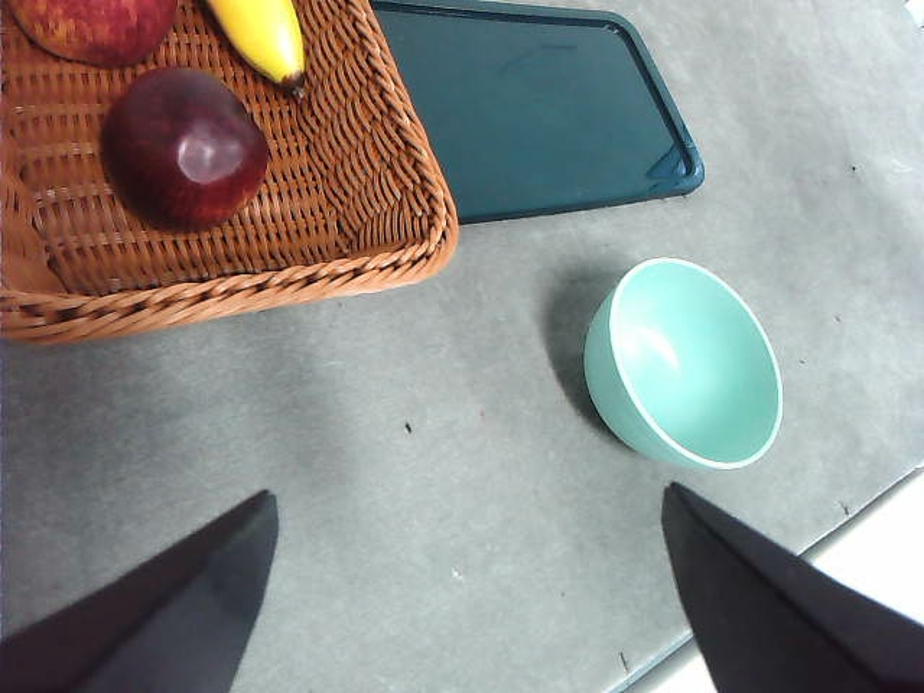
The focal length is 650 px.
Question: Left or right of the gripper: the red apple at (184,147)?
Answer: Left

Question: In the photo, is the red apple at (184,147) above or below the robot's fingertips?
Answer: Above

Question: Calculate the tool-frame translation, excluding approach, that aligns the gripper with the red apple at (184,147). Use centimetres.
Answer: 11.0 cm to the left and 5.4 cm up

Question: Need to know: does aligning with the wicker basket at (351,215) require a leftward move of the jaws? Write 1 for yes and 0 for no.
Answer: 1

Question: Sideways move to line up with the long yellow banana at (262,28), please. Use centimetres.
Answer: 10.2 cm to the left

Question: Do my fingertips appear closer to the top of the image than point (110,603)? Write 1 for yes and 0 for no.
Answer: 1

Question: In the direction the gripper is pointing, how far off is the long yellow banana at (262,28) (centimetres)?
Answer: 24.3 cm

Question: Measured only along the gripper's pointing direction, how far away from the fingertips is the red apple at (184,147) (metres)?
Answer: 0.154 m

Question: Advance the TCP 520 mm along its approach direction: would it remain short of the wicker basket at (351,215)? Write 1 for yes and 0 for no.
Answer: 0

